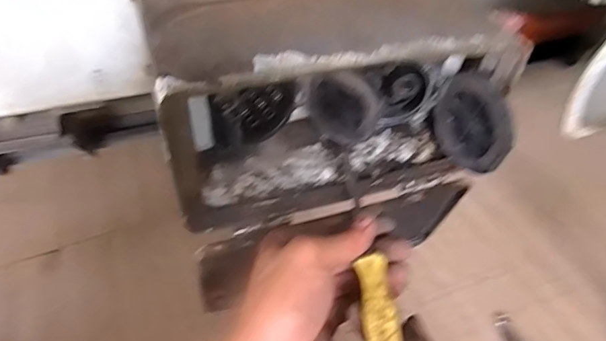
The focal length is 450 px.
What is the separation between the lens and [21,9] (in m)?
0.353

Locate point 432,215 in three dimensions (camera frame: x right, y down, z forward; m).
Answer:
(0.121, 0.042, 0.419)

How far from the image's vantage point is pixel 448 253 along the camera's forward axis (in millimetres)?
801

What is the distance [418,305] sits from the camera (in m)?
0.741

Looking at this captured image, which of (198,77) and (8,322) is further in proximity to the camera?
(8,322)

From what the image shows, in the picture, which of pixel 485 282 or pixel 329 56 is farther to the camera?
pixel 485 282

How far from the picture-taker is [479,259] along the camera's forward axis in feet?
2.600

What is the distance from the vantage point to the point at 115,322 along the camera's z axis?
2.296 ft

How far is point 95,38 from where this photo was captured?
0.393 m

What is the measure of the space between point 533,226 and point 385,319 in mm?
710

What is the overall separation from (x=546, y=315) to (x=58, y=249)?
820 millimetres

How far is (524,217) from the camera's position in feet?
2.887

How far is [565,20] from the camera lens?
57.3cm

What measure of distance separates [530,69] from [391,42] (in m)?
0.707

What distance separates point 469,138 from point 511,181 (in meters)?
0.629

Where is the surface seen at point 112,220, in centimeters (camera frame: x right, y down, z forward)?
(-34.5, 8.9, 81.6)

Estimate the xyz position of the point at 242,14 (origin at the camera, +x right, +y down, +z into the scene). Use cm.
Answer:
(-4.0, -10.3, 29.2)

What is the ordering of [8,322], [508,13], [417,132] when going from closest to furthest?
1. [417,132]
2. [508,13]
3. [8,322]

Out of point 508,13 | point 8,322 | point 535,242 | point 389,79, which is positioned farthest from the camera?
point 535,242

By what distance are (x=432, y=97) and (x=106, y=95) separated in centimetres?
31.1

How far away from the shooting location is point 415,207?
0.385 metres

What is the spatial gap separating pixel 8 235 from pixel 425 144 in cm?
83.9

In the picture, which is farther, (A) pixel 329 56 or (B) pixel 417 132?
(B) pixel 417 132
